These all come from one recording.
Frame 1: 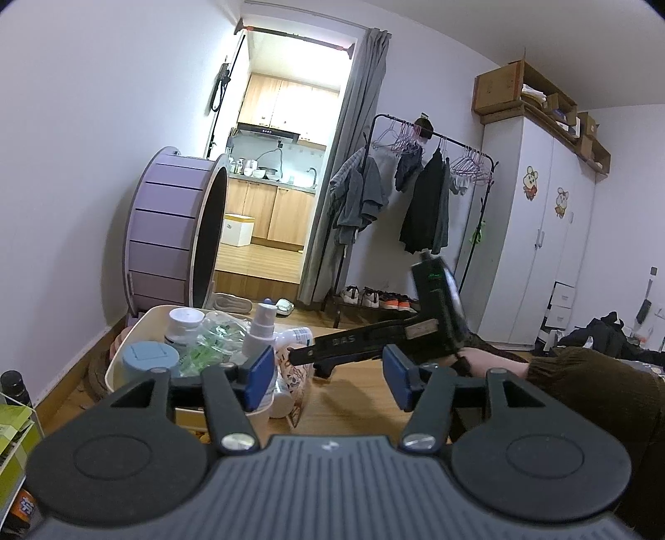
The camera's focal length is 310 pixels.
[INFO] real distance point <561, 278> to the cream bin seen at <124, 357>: 2.90 metres
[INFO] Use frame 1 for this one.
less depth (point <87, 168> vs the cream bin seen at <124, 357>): The cream bin seen at <124, 357>
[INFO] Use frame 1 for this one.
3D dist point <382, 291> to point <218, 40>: 2.20 metres
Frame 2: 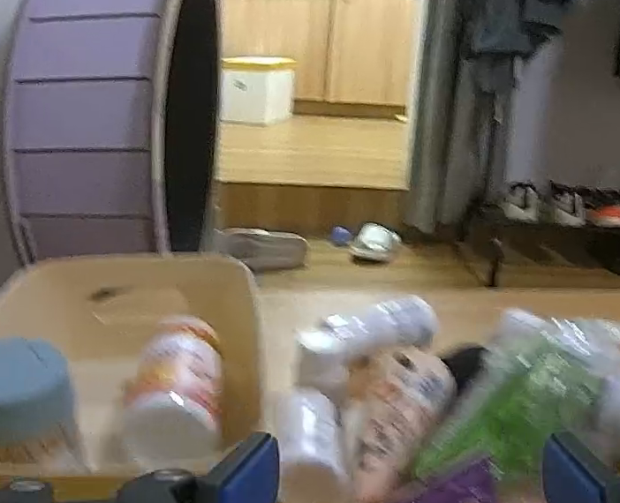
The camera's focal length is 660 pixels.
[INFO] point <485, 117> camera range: 1.93 metres
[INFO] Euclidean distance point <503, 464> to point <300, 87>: 3.45 metres
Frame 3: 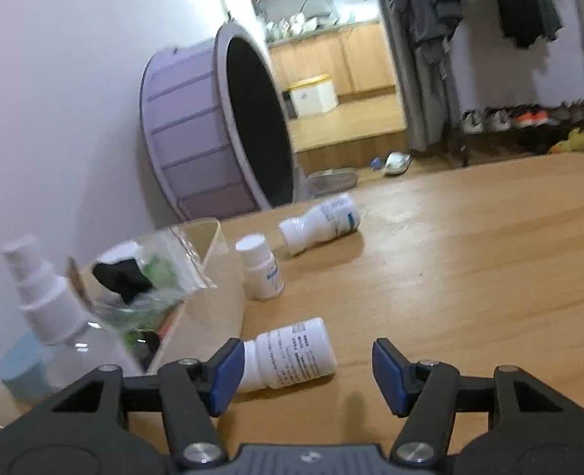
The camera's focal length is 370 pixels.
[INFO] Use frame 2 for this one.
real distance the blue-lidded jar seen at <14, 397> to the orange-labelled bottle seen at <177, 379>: 0.09 metres
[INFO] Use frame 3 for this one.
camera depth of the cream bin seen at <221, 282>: 0.23 metres
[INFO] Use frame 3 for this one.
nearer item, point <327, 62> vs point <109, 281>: Point <109, 281>
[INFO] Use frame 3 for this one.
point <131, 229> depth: 1.06 metres
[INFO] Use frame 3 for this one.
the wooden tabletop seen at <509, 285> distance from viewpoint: 0.22 metres
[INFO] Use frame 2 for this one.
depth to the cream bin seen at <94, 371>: 0.38 metres
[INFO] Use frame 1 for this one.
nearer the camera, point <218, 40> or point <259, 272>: Point <218, 40>
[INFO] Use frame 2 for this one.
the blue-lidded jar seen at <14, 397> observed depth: 0.22 metres
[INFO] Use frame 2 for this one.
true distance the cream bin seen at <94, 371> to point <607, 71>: 2.07 metres
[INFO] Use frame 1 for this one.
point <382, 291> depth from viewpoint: 2.32 metres
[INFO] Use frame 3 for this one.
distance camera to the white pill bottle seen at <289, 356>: 0.19 metres
